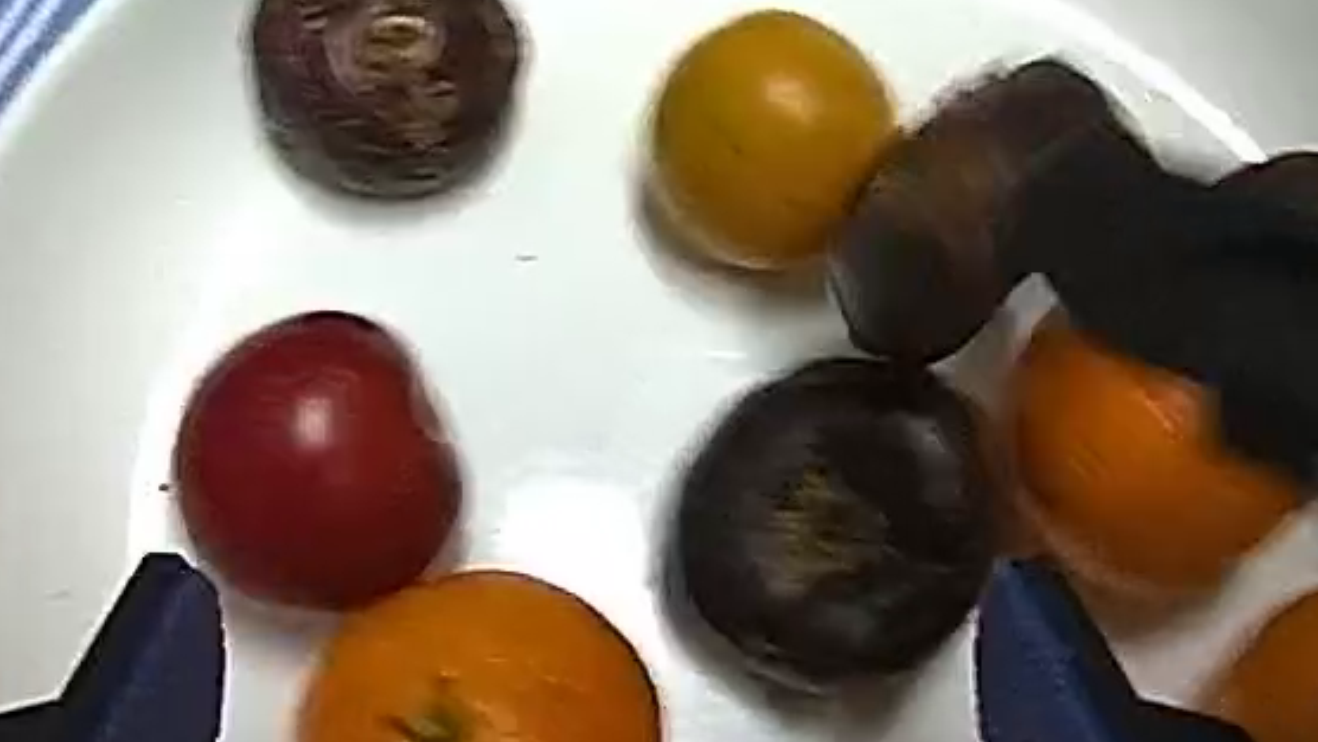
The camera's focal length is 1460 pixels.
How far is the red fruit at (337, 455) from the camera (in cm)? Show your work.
Physical size: about 3.4 cm
Edges: (186, 523), (433, 413)
Size in the image = sqrt((433 - 186)^2 + (523 - 413)^2) = 270 px
Depth = focal length * physical size / size in the image = 1460 * 3.4 / 270 = 18.4 cm
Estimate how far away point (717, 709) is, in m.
0.19
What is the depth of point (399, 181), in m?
0.21
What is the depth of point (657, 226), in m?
0.23
